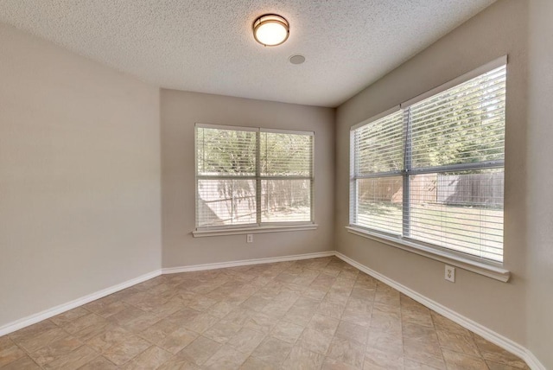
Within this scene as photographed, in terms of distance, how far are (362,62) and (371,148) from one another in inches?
43.0

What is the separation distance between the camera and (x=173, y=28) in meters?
1.96

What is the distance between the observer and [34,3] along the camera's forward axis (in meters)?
1.71

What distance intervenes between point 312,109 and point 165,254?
3.14 metres

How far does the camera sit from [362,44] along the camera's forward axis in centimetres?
217

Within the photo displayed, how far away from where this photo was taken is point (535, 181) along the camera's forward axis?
1.50 metres

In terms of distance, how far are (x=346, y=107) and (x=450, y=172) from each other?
1.95 meters

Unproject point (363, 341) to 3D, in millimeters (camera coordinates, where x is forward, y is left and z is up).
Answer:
(1783, -672, -1207)

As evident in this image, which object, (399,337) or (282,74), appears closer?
(399,337)

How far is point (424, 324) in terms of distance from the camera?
197cm

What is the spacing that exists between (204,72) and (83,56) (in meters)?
1.20

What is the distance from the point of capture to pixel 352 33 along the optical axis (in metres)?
2.01

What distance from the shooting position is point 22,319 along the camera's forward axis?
1979 millimetres

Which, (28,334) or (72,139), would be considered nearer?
(28,334)

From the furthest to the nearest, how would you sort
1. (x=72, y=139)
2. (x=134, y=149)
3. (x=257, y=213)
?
(x=257, y=213) → (x=134, y=149) → (x=72, y=139)

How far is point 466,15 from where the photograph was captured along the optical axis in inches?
72.2

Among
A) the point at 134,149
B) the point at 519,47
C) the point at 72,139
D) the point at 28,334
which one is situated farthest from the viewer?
the point at 134,149

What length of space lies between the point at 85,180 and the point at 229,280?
6.39ft

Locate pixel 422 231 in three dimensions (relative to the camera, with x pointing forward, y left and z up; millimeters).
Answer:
(2350, -1484, -471)

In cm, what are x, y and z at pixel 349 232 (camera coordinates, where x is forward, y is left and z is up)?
(353, -112, -72)

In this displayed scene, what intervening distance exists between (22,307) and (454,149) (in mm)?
3976

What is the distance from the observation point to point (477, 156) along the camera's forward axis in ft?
6.03

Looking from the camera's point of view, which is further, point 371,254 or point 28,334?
point 371,254
